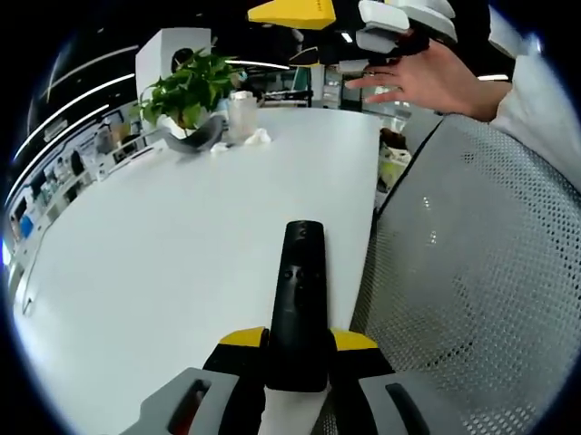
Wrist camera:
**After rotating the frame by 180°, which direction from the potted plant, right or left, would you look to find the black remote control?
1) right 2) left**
2)

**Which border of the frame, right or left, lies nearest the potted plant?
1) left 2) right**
1)

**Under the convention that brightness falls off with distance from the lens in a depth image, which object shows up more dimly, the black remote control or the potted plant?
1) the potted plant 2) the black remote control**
1)

